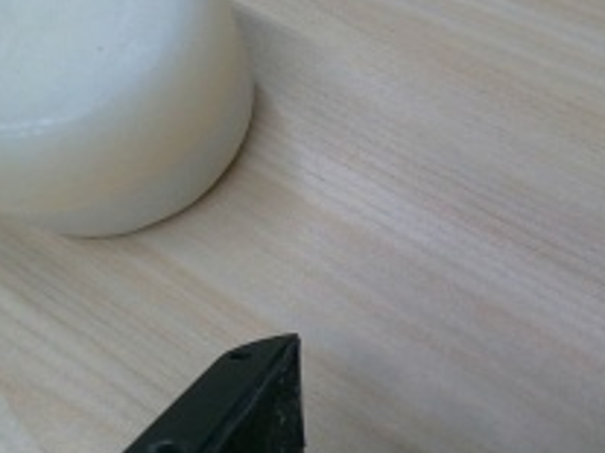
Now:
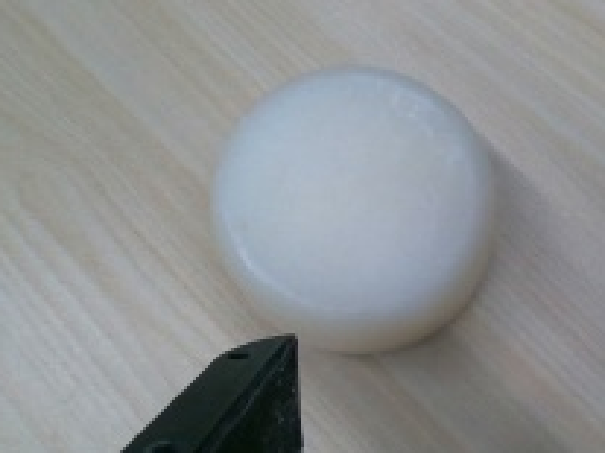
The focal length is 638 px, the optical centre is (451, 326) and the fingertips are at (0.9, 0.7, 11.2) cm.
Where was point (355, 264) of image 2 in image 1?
[35, 71]
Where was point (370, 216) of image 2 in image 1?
[50, 19]
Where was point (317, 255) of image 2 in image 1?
out of view
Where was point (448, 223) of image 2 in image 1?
[148, 9]
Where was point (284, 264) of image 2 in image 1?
out of view
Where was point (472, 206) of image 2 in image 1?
out of view
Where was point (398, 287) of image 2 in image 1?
[91, 84]
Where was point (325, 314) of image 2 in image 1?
[7, 136]
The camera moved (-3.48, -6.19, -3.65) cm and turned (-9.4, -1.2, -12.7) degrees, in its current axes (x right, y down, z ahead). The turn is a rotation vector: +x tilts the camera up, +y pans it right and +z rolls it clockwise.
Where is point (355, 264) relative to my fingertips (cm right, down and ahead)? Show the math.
Same point in image 1: (35, 71)
Lens distortion: small
Corrected for the turn = (35, 71) rotated by (9.4, 1.2, 12.7) degrees = (98, -150)
Disparity in y = -150 - 264 = -414 px
Pixels from centre = -150 - 326 = -476 px
Depth = (focal length · move down - pixels from centre · move ahead) / disparity = (638 · (-6.19) - (-476) · (-3.65)) / (-414) = (-3949.22 - 1737.4) / (-414) = -5686.62 / (-414) = 13.7 cm
Right of the camera = (x - centre x) · depth / focal length = (355 - 451) · 13.7 / 638 = -2.1 cm
Down from the camera = (y - centre y) · depth / focal length = (264 - 326) · 13.7 / 638 = -1.3 cm
From the fingertips = (right, down, depth) - fingertips = (-2.1, -1.3, 13.7) - (0.9, 0.7, 11.2) = (-3.0, -2.0, 2.5) cm
Between the fingers? no
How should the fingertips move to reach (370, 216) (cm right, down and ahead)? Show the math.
Same point in image 1: (50, 19)
Lens distortion: small
Corrected for the turn = (50, 19) rotated by (9.4, 1.2, 12.7) degrees = (121, -208)
Disparity in y = -208 - 216 = -424 px
Pixels from centre = -208 - 326 = -534 px
Depth = (focal length · move down - pixels from centre · move ahead) / disparity = (638 · (-6.19) - (-534) · (-3.65)) / (-424) = (-3949.22 - 1949.1) / (-424) = -5898.32 / (-424) = 13.9 cm
Right of the camera = (x - centre x) · depth / focal length = (370 - 451) · 13.9 / 638 = -1.8 cm
Down from the camera = (y - centre y) · depth / focal length = (216 - 326) · 13.9 / 638 = -2.4 cm
From the fingertips = (right, down, depth) - fingertips = (-1.8, -2.4, 13.9) - (0.9, 0.7, 11.2) = (-2.7, -3.1, 2.7) cm
Between the fingers? no
